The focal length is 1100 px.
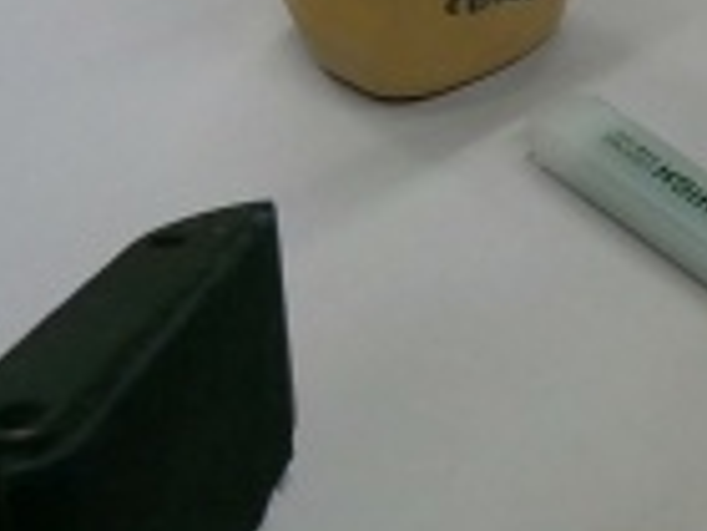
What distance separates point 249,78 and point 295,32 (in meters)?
0.03

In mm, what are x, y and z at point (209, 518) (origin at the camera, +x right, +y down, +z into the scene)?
(-10, 19, 89)

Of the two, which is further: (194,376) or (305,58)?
(305,58)

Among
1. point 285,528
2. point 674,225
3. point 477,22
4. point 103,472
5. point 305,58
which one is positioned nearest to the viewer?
point 103,472

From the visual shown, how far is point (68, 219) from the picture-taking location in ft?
0.96

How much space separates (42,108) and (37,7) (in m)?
0.05

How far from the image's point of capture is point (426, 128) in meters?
0.31

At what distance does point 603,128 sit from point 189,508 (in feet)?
0.71

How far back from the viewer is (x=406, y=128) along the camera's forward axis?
0.31 m

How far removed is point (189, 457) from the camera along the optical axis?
8.6 cm

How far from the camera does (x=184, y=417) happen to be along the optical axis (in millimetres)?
84

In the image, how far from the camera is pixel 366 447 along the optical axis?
0.24 meters

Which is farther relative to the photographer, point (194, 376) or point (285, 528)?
point (285, 528)

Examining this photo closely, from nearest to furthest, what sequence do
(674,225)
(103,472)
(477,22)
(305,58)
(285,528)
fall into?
(103,472), (285,528), (674,225), (477,22), (305,58)

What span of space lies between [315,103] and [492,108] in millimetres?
50

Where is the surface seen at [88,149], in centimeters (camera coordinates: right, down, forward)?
(-6.7, -3.1, 31.1)

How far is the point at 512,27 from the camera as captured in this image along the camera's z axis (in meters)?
0.31

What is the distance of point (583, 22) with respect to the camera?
33.8 cm

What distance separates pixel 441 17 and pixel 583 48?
0.06 metres

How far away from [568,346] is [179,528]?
0.582 feet

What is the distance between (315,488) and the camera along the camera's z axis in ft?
0.77

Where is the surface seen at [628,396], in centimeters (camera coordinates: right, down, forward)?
(6.1, 2.9, 24.0)

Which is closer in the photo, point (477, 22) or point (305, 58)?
point (477, 22)
